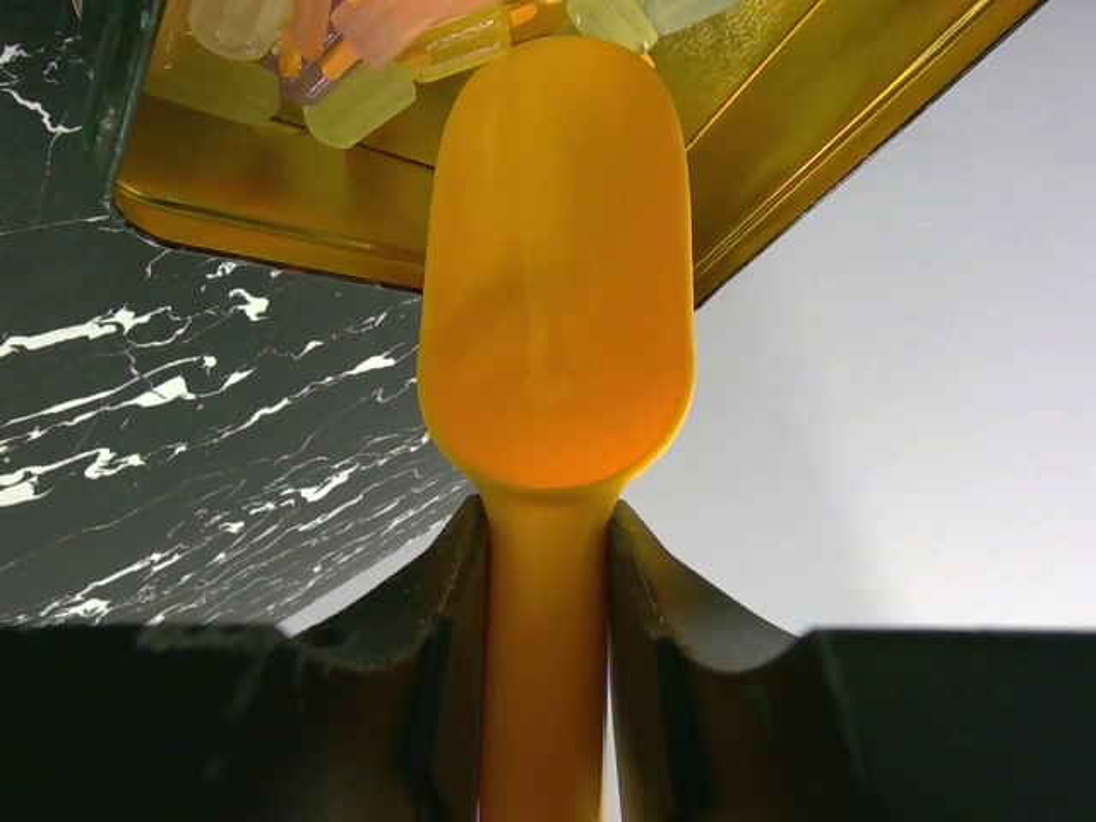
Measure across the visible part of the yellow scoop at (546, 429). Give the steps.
True size: about 4.1 cm
Opposite edges: (430, 429), (677, 429)
Size in pixels = 677 - 430 = 247 px
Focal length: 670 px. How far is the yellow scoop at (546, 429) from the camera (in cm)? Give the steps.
Distance from the camera = focal length * true size / size in pixels = 670 * 4.1 / 247 = 11.1 cm
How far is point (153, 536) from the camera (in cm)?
33.2
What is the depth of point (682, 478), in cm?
70.9
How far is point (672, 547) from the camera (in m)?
0.107
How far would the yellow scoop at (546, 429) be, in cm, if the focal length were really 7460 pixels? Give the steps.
Distance from the camera = focal length * true size / size in pixels = 7460 * 4.1 / 247 = 123.8 cm
